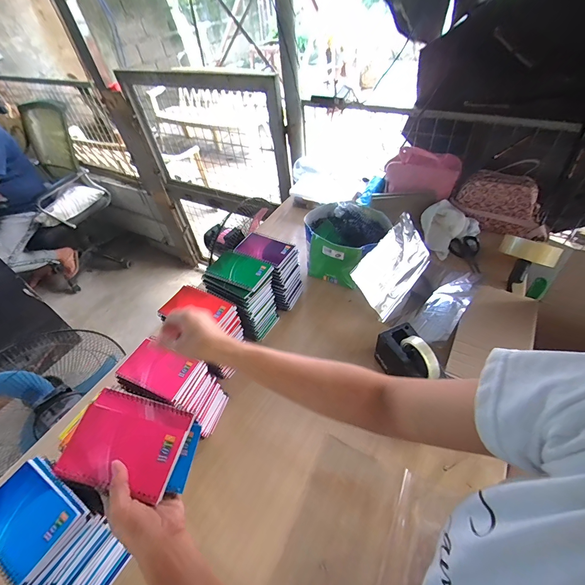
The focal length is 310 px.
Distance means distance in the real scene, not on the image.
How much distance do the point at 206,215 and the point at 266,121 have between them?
3.205 feet

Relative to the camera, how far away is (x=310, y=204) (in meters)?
1.19

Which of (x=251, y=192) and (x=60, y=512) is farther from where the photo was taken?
(x=251, y=192)

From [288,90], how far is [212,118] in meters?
0.51

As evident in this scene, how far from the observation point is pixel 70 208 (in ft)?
7.27

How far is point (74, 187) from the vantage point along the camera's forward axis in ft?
7.41

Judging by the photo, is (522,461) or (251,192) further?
(251,192)

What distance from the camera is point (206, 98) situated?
1.40 meters

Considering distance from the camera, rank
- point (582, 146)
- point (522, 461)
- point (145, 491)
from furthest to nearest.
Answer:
point (582, 146), point (145, 491), point (522, 461)

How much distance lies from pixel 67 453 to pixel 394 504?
0.53 m

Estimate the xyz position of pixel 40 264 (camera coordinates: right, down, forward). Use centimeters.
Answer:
(-189.0, -21.0, 230.1)

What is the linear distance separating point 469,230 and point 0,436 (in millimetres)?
2638

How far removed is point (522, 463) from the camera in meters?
0.24

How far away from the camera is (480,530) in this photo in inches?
9.24

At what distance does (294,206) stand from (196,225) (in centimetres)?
128.2

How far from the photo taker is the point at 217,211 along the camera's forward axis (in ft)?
6.70

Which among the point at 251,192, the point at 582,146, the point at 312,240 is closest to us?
the point at 312,240

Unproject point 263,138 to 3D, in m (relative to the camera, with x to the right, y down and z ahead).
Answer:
(-0.132, -0.696, 1.387)

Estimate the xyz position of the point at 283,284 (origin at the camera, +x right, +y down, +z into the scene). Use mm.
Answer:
(-23, -19, 776)

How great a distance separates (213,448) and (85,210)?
2.38m

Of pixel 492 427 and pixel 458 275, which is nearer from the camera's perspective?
pixel 492 427

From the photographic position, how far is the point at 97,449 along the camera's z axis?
1.231ft

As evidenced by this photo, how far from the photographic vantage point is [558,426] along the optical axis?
20.3cm
